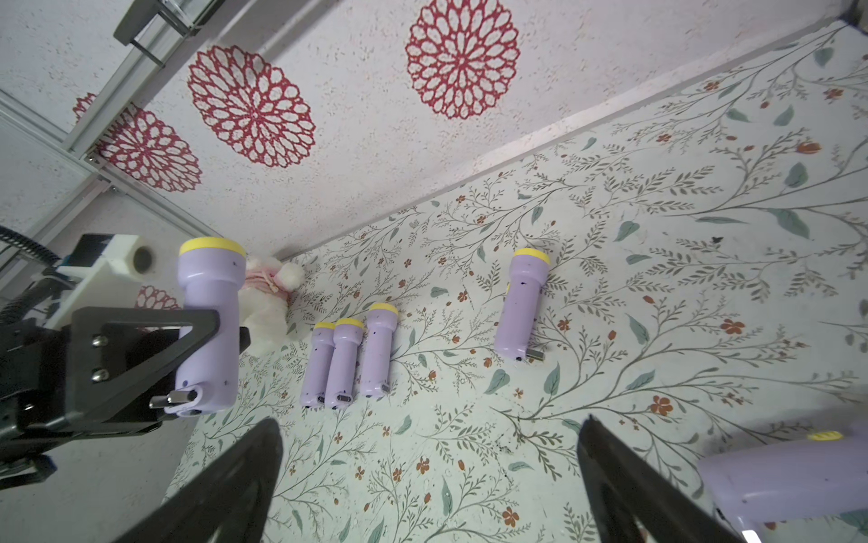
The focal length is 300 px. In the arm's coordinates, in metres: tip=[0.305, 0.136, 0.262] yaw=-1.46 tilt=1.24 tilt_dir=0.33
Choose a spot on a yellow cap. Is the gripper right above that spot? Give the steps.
Yellow cap: at (218, 244)
Where the gripper would land: (593, 510)
Error right in the picture ≈ -0.175 m
Error up in the picture ≈ 0.142 m
Picture right, in the arm's axes = (cos(yaw), sin(yaw)) = (cos(-1.46), sin(-1.46)) = (0.111, -0.994)
Picture up, in the arm's axes = (-sin(yaw), cos(yaw)) = (0.994, 0.111)
Move = error right × picture right + error up × picture up = -0.175 × (0.111, -0.994) + 0.142 × (0.994, 0.111) = (0.122, 0.190) m
New position = tip + move = (0.305, 0.136) + (0.122, 0.190) = (0.427, 0.326) m
Distance to move = √(0.122² + 0.190²) = 0.226 m
Lined up (within 0.02 m)? 0.226 ≥ 0.02, so no
